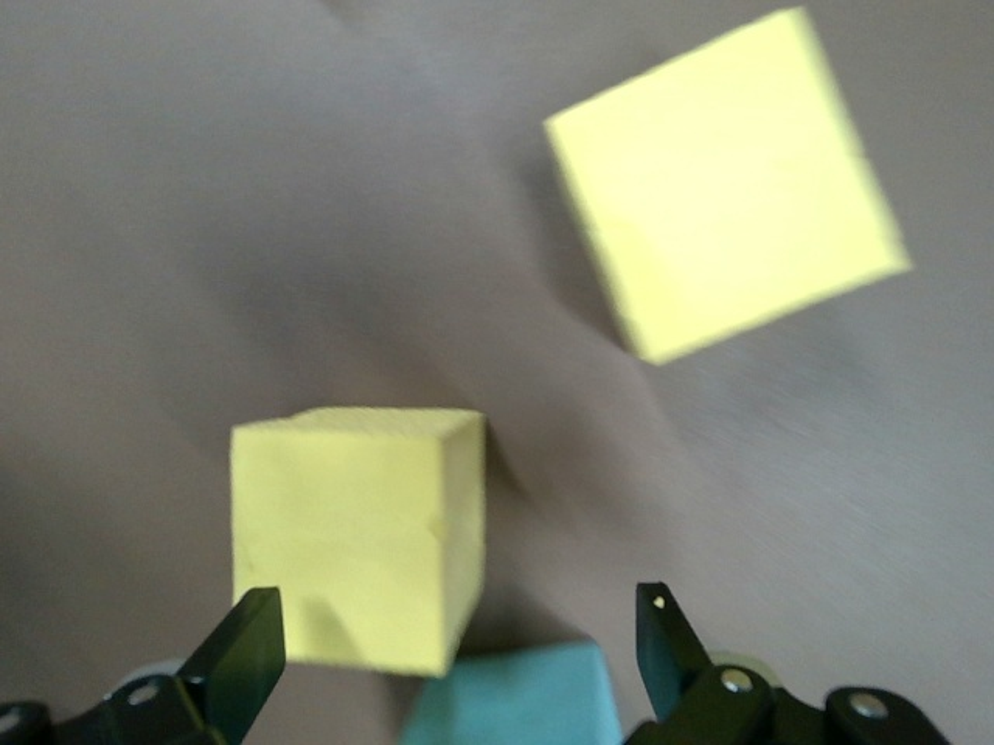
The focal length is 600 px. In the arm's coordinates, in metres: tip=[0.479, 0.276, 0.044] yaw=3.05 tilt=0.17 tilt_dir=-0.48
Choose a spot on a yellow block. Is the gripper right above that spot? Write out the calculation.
Yellow block: pixel (361, 537)
Where the gripper would land: (461, 593)
Error right in the picture ≈ -0.021 m
Error up in the picture ≈ 0.020 m
Picture right, in the arm's axes = (cos(yaw), sin(yaw)) = (cos(3.05), sin(3.05)) = (-0.996, 0.091)
Picture up, in the arm's axes = (-sin(yaw), cos(yaw)) = (-0.091, -0.996)
Move = error right · picture right + error up · picture up = -0.021 · (-0.996, 0.091) + 0.020 · (-0.091, -0.996) = (0.019, -0.022) m
Goal = tip + move = (0.479, 0.276) + (0.019, -0.022) = (0.498, 0.254) m
Length of the move = √(0.019² + (-0.022)²) = 0.029 m
Lined up (within 0.02 m)? 0.029 ≥ 0.02, so no
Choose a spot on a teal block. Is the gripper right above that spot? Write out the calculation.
Teal block: pixel (511, 697)
Where the gripper would land: (461, 593)
Error right in the picture ≈ 0.011 m
Error up in the picture ≈ -0.042 m
Picture right, in the arm's axes = (cos(yaw), sin(yaw)) = (cos(3.05), sin(3.05)) = (-0.996, 0.091)
Picture up, in the arm's axes = (-sin(yaw), cos(yaw)) = (-0.091, -0.996)
Move = error right · picture right + error up · picture up = 0.011 · (-0.996, 0.091) + (-0.042) · (-0.091, -0.996) = (-0.007, 0.043) m
Goal = tip + move = (0.479, 0.276) + (-0.007, 0.043) = (0.472, 0.319) m
Length of the move = √((-0.007)² + 0.043²) = 0.044 m
Lined up (within 0.02 m)? 0.044 ≥ 0.02, so no
